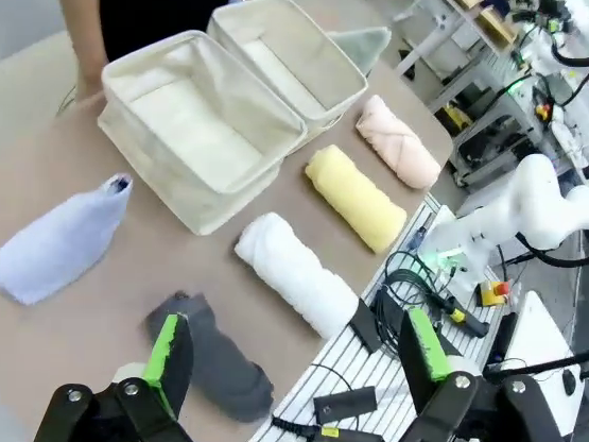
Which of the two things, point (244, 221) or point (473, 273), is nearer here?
point (244, 221)

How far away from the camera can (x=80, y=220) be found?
0.381 m

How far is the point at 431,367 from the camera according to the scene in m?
0.109

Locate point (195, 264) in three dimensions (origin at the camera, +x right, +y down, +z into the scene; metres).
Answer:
(-0.152, 0.066, 0.576)

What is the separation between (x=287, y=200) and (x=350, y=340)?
0.357 meters

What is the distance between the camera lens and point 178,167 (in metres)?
0.496

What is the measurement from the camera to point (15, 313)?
418mm

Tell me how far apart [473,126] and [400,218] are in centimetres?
196.5

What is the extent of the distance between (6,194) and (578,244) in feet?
15.392

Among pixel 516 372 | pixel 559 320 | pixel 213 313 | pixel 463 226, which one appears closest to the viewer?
pixel 213 313

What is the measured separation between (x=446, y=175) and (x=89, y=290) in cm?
254.1

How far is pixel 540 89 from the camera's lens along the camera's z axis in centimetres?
222.6

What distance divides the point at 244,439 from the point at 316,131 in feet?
1.822

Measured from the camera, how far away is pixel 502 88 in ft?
6.284

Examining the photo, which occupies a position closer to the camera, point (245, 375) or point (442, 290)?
point (245, 375)

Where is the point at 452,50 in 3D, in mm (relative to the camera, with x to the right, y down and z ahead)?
(1671, -1783, 3534)

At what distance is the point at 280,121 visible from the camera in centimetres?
62.2

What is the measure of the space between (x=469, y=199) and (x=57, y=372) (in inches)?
100.56

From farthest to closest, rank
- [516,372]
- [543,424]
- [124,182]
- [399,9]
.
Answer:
[399,9]
[516,372]
[124,182]
[543,424]

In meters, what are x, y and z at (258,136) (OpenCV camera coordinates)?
(-0.064, -0.151, 0.675)

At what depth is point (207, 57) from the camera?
62.0 cm

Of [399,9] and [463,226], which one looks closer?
[463,226]

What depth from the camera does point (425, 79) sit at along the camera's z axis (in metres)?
2.948
